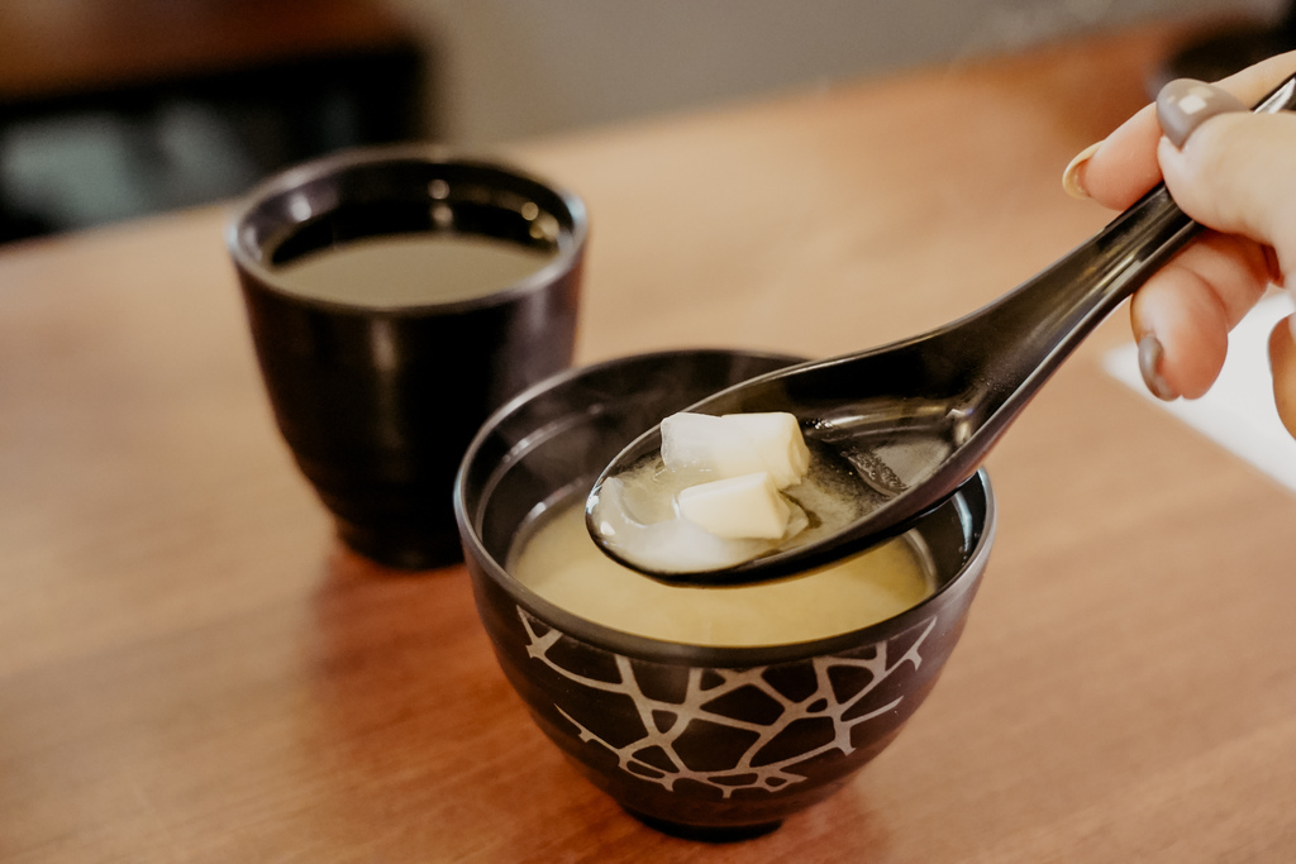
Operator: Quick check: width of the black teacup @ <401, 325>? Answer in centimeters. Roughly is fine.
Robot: About 8 centimeters.
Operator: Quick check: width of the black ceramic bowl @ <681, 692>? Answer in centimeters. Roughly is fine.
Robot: About 9 centimeters.
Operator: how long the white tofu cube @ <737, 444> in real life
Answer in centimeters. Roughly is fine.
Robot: About 3 centimeters.
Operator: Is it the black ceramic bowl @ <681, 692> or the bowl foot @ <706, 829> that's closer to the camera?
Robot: The black ceramic bowl.
